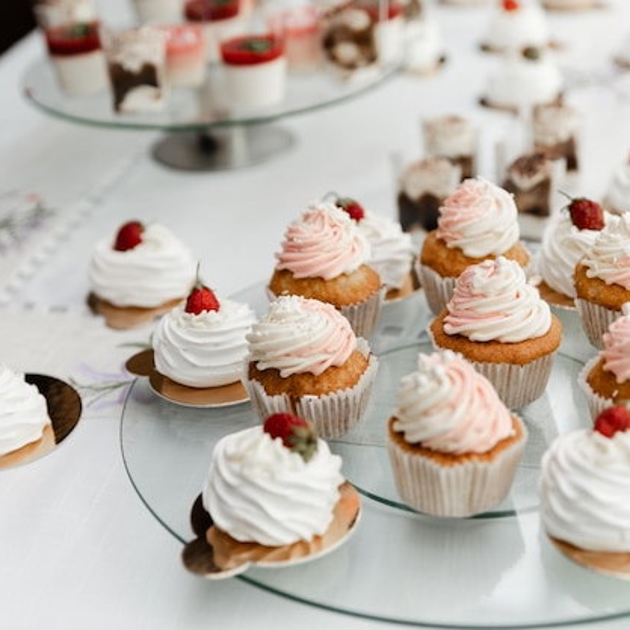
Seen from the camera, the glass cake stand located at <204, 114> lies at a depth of 1.246m.
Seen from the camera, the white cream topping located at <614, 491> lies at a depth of 0.779m.
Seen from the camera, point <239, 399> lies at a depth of 0.934m.
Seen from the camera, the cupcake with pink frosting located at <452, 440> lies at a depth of 0.817m.
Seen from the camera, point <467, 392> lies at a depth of 0.817m.
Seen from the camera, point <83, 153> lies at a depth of 1.388m.
